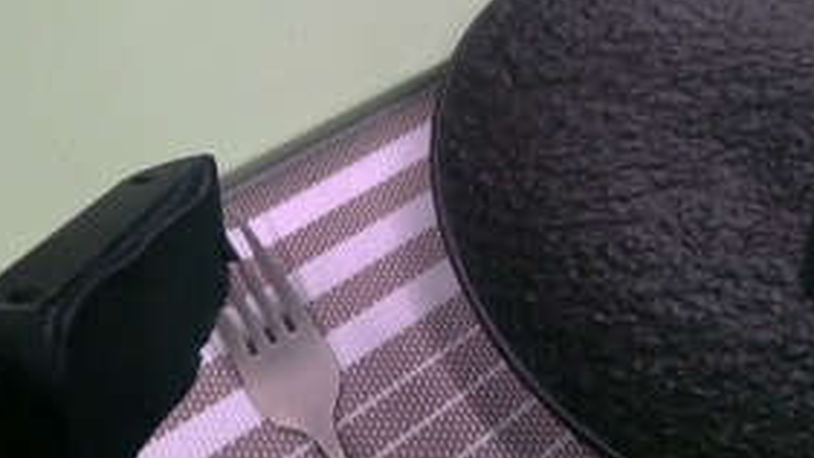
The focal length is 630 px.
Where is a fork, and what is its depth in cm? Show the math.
Location: (279, 355)
Endpoints: (243, 384), (326, 343)
Span in the image = sqrt((326 - 243)**2 + (384 - 343)**2) = 93 px
Actual span ~ 2.5 cm
Depth = focal length * actual span / span in the image = 630 * 2.5 / 93 = 16.9 cm
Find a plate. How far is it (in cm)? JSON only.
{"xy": [690, 62], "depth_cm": 23.2}
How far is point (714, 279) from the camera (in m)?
0.189
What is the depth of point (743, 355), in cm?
17.6
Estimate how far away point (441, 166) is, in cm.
18.9
